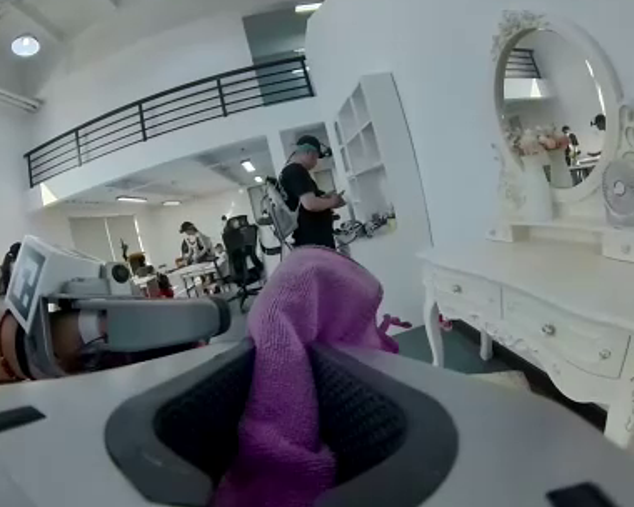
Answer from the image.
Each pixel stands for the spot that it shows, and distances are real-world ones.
Question: Quick check: how far is pixel (372, 74) from pixel (232, 169)?
Answer: around 3.96 metres

Question: Am I right that pixel (214, 164) is closer to the camera than the cloth near (287, 414), or not?
Answer: no

